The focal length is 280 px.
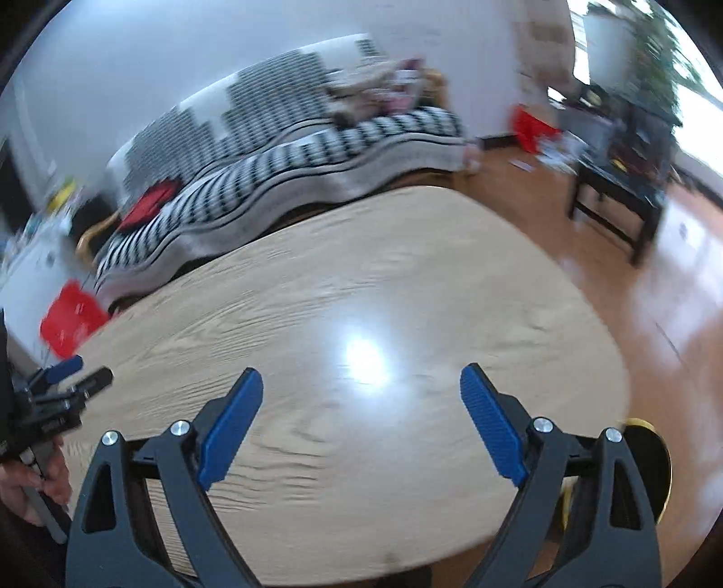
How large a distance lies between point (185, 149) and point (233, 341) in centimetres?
127.0

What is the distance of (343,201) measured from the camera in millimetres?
852

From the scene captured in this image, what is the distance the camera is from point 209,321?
379 millimetres

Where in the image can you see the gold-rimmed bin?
(651,457)

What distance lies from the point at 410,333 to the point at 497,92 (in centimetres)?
199.4

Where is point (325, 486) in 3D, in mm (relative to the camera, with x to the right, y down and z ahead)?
(-31, 160, 192)

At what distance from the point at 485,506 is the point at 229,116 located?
1.53m

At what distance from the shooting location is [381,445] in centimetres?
20.8

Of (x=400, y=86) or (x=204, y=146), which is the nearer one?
(x=400, y=86)

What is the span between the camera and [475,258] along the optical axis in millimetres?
331

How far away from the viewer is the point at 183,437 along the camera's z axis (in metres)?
0.06

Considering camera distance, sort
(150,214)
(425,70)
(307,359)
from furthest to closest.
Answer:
(150,214)
(425,70)
(307,359)

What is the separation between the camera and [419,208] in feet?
1.46

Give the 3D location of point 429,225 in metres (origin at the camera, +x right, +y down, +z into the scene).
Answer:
(0.102, -0.107, 0.402)

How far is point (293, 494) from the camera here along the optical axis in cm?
19.0

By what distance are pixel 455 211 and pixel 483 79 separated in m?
1.68

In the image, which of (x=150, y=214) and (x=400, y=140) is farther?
(x=150, y=214)

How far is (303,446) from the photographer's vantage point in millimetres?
222

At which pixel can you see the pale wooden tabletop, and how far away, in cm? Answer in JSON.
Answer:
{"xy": [407, 281], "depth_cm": 33.3}
